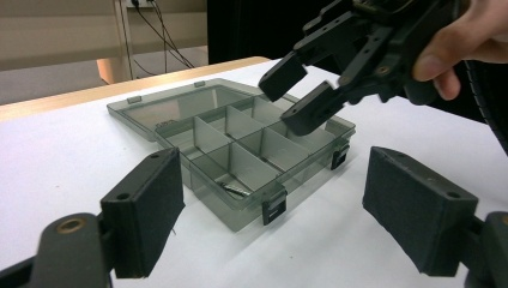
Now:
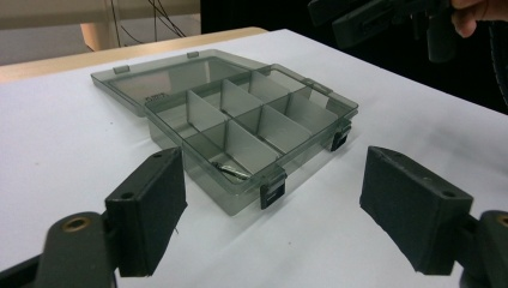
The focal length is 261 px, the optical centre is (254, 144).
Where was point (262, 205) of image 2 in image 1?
[265, 221]
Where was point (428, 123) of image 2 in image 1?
[427, 140]
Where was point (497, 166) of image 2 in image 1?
[499, 180]
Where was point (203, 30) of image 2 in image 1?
[210, 61]
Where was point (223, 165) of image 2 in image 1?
[228, 184]
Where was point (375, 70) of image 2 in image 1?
hidden
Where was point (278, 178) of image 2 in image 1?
[278, 194]
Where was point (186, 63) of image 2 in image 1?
[193, 91]
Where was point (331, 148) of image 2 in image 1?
[331, 166]
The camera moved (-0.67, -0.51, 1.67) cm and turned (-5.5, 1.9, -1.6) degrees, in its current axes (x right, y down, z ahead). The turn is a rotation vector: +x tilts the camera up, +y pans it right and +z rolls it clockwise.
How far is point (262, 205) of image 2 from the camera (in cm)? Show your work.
Match in image 1: (265, 221)
Lens distortion: small
Without the rotation = (265, 221) rotated by (5.5, -1.9, 1.6) degrees = (254, 195)
Disparity in y = 195 - 205 = -10 px
Pixels from centre = 195 - 144 = 51 px
Depth = (focal length * move down - pixels from centre * move ahead) / disparity = (261 * (-0.51) - 51 * 1.67) / (-10) = (-133.11 - 85.17) / (-10) = -218.28 / (-10) = 21.8 cm
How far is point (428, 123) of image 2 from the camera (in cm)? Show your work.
Match in image 1: (427, 140)
Lens distortion: small
Without the rotation = (427, 140) rotated by (5.5, -1.9, 1.6) degrees = (416, 120)
Disparity in x = 416 - 428 = -12 px
Pixels from centre = 416 - 254 = 162 px
Depth = (focal length * move right - pixels from centre * move ahead) / disparity = (261 * (-0.67) - 162 * 1.67) / (-12) = (-174.87 - 270.54) / (-12) = -445.41 / (-12) = 37.1 cm
